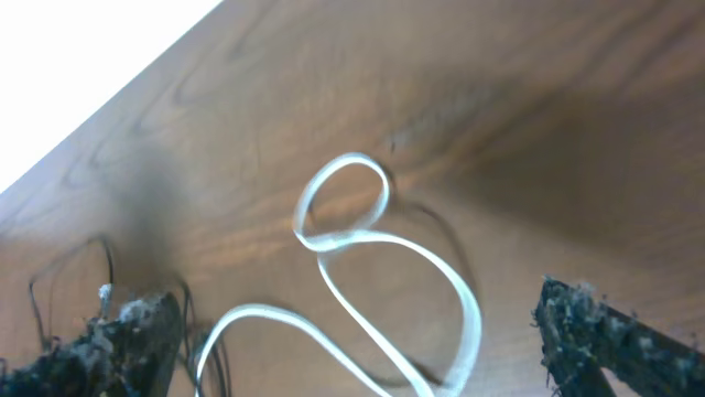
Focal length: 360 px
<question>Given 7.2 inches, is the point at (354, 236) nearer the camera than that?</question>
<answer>no</answer>
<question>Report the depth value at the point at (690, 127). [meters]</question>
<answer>Roughly 0.187 meters.</answer>
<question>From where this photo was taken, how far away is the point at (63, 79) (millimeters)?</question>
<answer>Roughly 514 millimeters.</answer>
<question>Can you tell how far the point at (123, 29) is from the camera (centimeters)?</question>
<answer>Looks like 46.4 centimeters.</answer>
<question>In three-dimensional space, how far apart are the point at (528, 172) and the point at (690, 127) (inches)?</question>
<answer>That's roughly 3.1 inches.</answer>
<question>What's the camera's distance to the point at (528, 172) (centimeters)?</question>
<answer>I'd estimate 22.2 centimeters.</answer>
